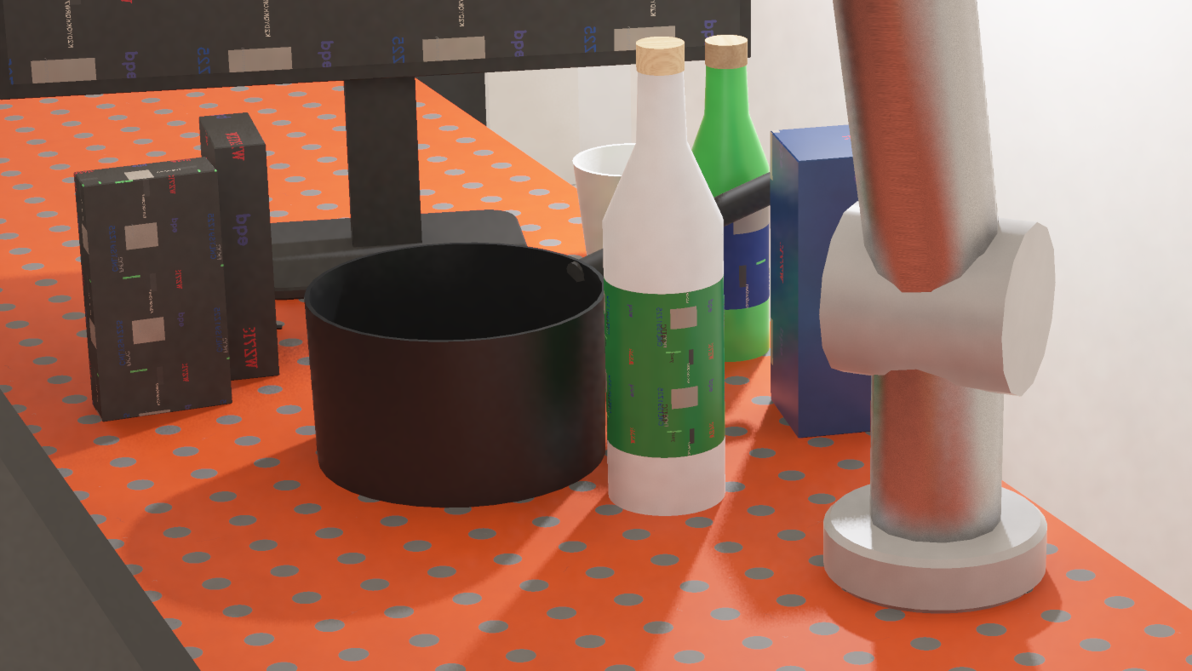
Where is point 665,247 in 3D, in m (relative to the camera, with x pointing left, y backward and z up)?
(-0.043, -1.944, 0.055)

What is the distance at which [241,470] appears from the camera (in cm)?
209.3

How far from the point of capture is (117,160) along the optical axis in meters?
2.778

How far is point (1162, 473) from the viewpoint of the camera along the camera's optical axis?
248.5cm

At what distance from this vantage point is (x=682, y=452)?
6.536 feet

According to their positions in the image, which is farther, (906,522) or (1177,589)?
(1177,589)

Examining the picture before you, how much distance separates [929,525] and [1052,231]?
766mm

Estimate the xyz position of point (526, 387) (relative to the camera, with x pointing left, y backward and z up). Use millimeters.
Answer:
(44, -2009, -33)

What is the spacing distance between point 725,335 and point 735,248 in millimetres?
67

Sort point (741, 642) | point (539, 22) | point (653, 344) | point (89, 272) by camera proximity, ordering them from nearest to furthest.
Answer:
point (741, 642) < point (653, 344) < point (89, 272) < point (539, 22)

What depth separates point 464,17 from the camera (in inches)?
96.08

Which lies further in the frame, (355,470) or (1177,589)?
(1177,589)

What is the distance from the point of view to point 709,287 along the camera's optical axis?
1.966 metres

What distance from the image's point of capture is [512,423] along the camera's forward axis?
2013 millimetres

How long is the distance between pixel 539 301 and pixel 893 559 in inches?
16.07

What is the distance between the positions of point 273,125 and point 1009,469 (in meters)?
0.737

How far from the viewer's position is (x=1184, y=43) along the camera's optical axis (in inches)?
92.97

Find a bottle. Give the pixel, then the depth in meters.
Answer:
(664, 308), 1.958 meters
